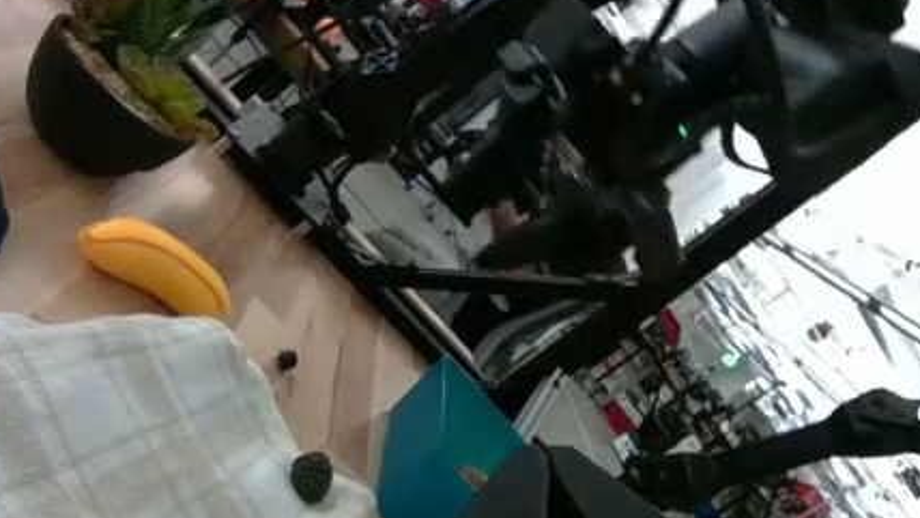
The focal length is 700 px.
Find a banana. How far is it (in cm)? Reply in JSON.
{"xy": [160, 265], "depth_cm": 40.3}
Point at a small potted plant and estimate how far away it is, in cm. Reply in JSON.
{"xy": [104, 76], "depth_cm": 41.8}
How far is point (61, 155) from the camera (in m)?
0.440
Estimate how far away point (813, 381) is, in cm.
413.9
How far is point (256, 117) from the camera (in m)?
0.751
